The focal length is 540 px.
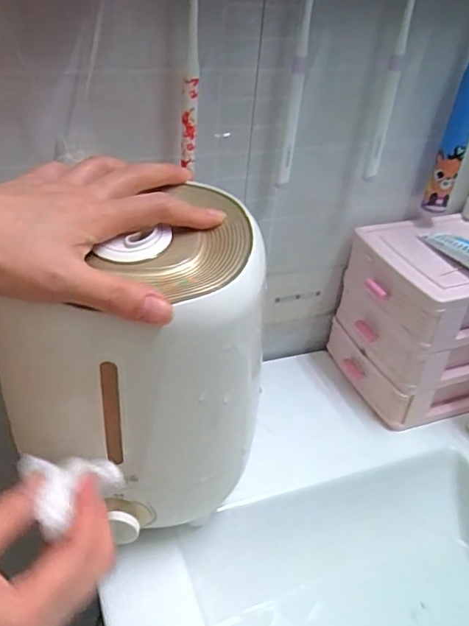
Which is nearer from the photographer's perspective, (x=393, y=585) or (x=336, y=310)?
(x=393, y=585)

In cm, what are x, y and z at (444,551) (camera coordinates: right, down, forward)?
(18.9, 21.5, 49.1)

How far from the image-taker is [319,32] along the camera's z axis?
404 mm

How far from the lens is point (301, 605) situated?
450 mm

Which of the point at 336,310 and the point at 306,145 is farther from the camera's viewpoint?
the point at 336,310

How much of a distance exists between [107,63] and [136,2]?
4.3cm

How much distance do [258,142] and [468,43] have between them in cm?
19.2

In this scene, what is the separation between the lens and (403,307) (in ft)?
1.559

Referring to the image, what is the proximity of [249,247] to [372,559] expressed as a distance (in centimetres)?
32.4

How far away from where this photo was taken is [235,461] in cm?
36.6

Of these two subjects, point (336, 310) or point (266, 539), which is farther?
point (336, 310)

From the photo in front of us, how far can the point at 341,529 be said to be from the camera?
47.5 cm

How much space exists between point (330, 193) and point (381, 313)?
0.395 ft

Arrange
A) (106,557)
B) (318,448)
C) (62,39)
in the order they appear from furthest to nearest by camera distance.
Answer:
(318,448), (62,39), (106,557)

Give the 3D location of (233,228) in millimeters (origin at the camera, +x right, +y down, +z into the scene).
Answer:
(-1, -52, 333)

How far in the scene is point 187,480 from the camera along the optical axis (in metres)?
0.358

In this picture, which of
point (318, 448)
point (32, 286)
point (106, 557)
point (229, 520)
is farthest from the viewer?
point (318, 448)

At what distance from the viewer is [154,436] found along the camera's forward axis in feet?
1.067

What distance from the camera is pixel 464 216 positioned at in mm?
565

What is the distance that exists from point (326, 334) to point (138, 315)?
37.2 cm

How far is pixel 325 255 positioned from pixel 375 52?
0.624 feet

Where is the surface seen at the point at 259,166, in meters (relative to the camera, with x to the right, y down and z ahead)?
(0.021, -0.125, 0.463)

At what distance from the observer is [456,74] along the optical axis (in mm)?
474
